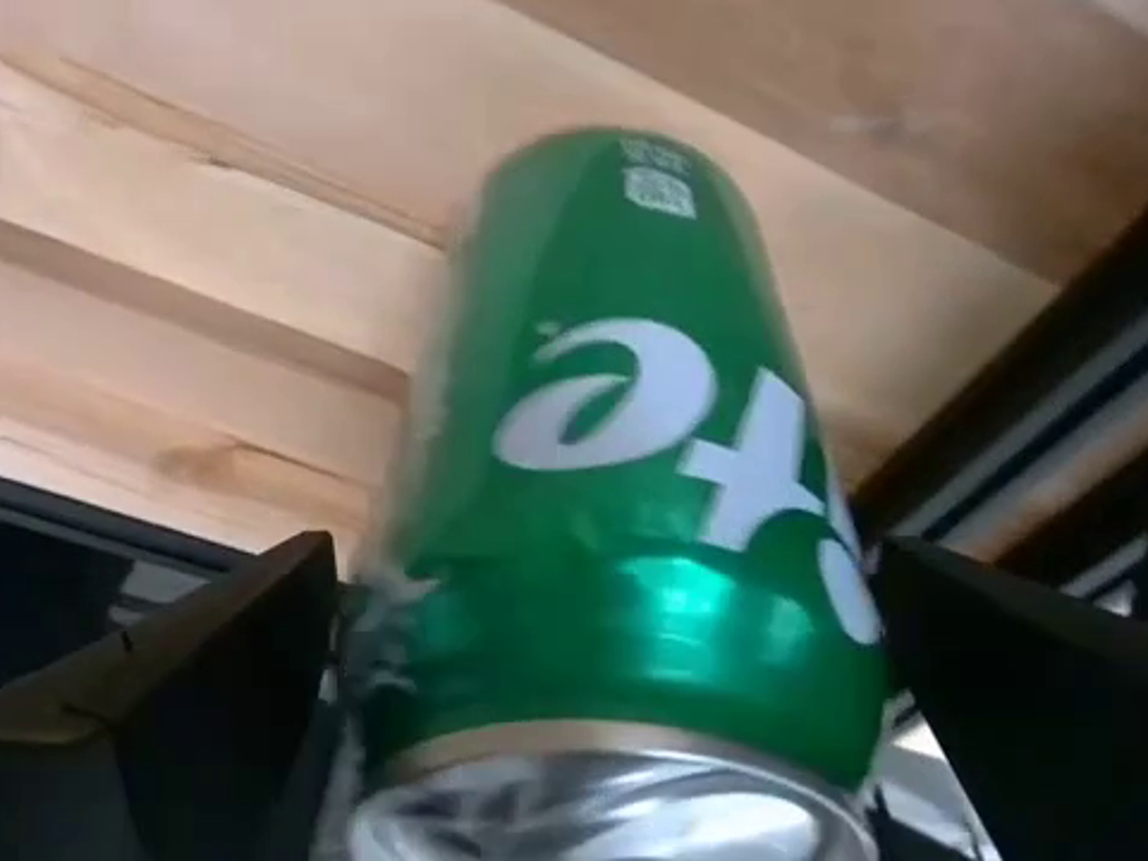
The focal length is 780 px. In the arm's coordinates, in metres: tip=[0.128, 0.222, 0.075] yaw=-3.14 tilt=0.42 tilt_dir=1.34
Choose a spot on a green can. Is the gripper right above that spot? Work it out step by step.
Green can: pixel (646, 481)
Where the gripper would land: (643, 249)
Error right in the picture ≈ 0.001 m
Error up in the picture ≈ 0.027 m (measured parallel to the ground, though from here the point appears below the landing spot)
Picture right, in the arm's axes = (cos(yaw), sin(yaw)) = (cos(-3.14), sin(-3.14)) = (-1.000, -0.002)
Picture up, in the arm's axes = (-sin(yaw), cos(yaw)) = (0.002, -1.000)
Move = error right · picture right + error up · picture up = 0.001 · (-1.000, -0.002) + 0.027 · (0.002, -1.000) = (-0.001, -0.027) m
New position = tip + move = (0.128, 0.222) + (-0.001, -0.027) = (0.127, 0.195) m
Length of the move = √((-0.001)² + (-0.027)²) = 0.027 m
Lined up (within 0.02 m)? 0.027 ≥ 0.02, so no
